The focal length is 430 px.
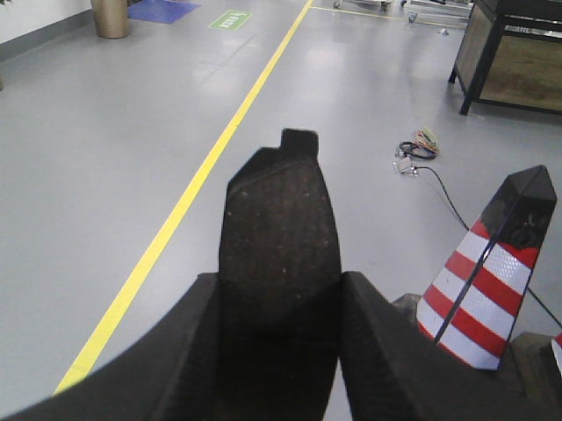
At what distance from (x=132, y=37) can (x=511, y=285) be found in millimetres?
3436

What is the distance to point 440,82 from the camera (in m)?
3.306

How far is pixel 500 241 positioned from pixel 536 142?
1.942 meters

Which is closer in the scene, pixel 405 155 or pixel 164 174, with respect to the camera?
pixel 164 174

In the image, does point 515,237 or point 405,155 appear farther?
point 405,155

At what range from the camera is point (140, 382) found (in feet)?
0.231

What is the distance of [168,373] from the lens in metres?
0.073

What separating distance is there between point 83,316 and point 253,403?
136.0cm

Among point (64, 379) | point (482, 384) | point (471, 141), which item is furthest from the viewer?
point (471, 141)

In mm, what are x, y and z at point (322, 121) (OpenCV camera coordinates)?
(254, -451, 2576)

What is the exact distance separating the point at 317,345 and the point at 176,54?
11.396 feet

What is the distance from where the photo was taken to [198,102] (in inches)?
103.51

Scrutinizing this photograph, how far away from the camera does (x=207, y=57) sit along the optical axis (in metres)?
3.305

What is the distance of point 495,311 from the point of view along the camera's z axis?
1.085 metres

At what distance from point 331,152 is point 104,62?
1.818 m

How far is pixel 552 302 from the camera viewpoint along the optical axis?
1.557 metres

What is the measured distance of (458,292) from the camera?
109.9 centimetres

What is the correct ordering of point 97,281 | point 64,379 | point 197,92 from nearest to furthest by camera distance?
1. point 64,379
2. point 97,281
3. point 197,92

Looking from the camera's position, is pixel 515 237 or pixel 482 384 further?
pixel 515 237

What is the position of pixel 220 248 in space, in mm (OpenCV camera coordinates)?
(-16, 14, 120)

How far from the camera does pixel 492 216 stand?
1.032 meters

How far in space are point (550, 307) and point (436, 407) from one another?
5.825 ft

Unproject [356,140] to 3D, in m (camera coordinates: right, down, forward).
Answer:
(0.423, -0.314, 2.409)
